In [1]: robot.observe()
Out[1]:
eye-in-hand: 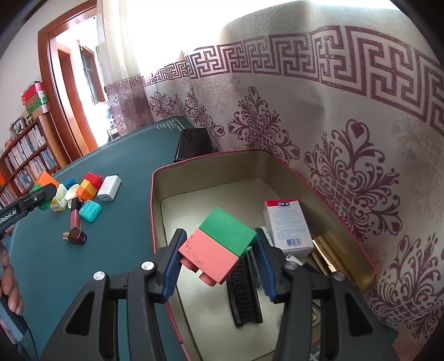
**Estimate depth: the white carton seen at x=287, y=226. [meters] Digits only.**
0.182

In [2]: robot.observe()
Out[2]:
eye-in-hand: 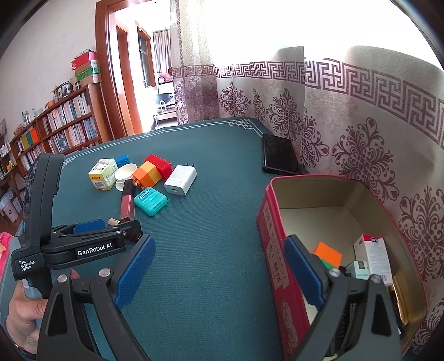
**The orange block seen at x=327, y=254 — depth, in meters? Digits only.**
0.136

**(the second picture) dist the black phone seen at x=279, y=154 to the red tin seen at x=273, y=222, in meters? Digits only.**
0.220

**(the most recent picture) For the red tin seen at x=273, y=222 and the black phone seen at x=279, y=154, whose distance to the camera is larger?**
black phone

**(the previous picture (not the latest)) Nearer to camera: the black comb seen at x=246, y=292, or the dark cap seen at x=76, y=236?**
black comb

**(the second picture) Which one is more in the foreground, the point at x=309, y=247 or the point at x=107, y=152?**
point at x=309, y=247

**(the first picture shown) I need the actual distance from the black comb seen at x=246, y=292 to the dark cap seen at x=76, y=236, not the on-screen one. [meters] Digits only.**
0.274

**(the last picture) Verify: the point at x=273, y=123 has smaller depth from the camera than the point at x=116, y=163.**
no

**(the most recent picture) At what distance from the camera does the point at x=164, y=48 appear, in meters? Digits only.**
3.327

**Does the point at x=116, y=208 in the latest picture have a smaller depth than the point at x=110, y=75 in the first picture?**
yes

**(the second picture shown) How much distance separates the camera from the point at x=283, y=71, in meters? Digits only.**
0.311

